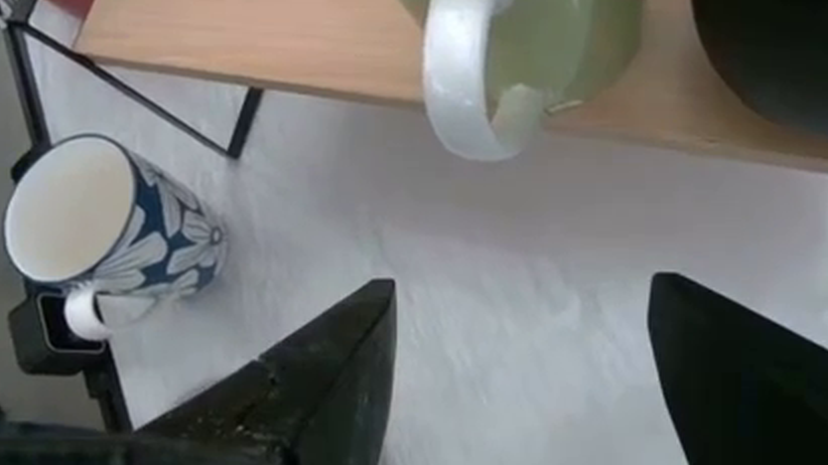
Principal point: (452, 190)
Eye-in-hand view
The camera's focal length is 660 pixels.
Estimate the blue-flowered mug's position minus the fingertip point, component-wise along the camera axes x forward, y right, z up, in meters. [0.224, -0.185, -0.003]
